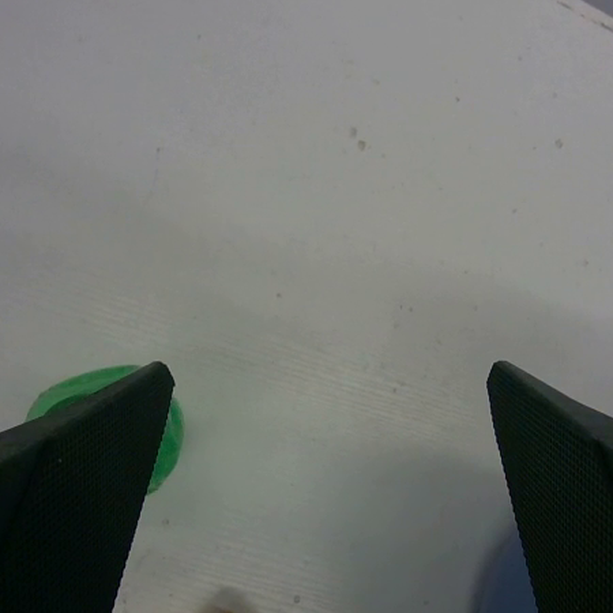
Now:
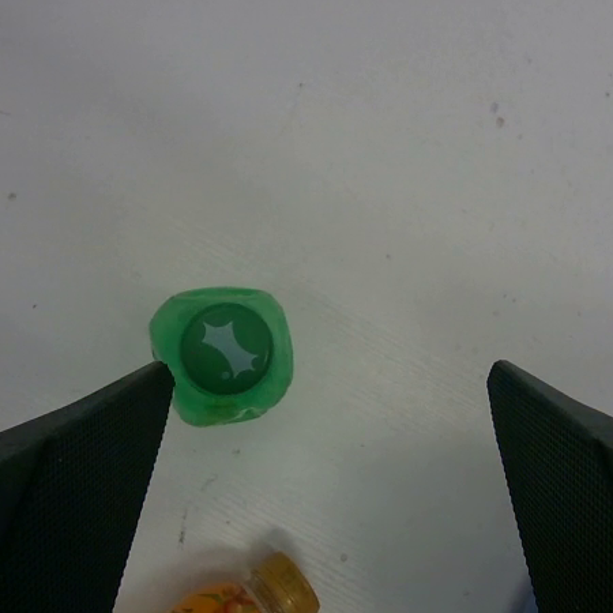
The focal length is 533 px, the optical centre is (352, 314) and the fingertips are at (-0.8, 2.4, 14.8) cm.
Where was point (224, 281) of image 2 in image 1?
[116, 356]
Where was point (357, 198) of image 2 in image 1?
[237, 245]
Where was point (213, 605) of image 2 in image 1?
out of view
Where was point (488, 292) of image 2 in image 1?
[384, 307]
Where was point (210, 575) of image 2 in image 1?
out of view
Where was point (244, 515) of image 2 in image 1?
[187, 583]
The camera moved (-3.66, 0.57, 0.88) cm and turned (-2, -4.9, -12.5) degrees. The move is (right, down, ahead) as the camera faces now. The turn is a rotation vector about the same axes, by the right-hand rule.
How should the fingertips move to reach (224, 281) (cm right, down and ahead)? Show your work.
Same point in image 1: (116, 356)
Lens distortion: small
Corrected for the turn = (116, 356) rotated by (2, 4.9, 12.5) degrees = (167, 291)
Disparity in x = 167 - 224 = -57 px
Pixels from centre = 167 - 352 = -185 px
Depth = (focal length * move right - pixels from centre * move ahead) / disparity = (533 * (-3.66) - (-185) * 0.88) / (-57) = (-1950.78 - (-162.8)) / (-57) = -1787.98 / (-57) = 31.4 cm
Right of the camera = (x - centre x) * depth / focal length = (224 - 352) * 31.4 / 533 = -7.5 cm
Down from the camera = (y - centre y) * depth / focal length = (281 - 314) * 31.4 / 533 = -1.9 cm
From the fingertips = (right, down, depth) - fingertips = (-7.5, -1.9, 31.4) - (-0.8, 2.4, 14.8) = (-6.7, -4.3, 16.6) cm
Between the fingers? no
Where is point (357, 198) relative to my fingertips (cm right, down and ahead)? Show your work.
Same point in image 1: (237, 245)
Lens distortion: small
Corrected for the turn = (237, 245) rotated by (2, 4.9, 12.5) degrees = (303, 209)
Disparity in x = 303 - 357 = -54 px
Pixels from centre = 303 - 352 = -49 px
Depth = (focal length * move right - pixels from centre * move ahead) / disparity = (533 * (-3.66) - (-49) * 0.88) / (-54) = (-1950.78 - (-43.12)) / (-54) = -1907.66 / (-54) = 35.3 cm
Right of the camera = (x - centre x) * depth / focal length = (357 - 352) * 35.3 / 533 = 0.3 cm
Down from the camera = (y - centre y) * depth / focal length = (198 - 314) * 35.3 / 533 = -7.7 cm
From the fingertips = (right, down, depth) - fingertips = (0.3, -7.7, 35.3) - (-0.8, 2.4, 14.8) = (1.1, -10.1, 20.5) cm
Between the fingers? no
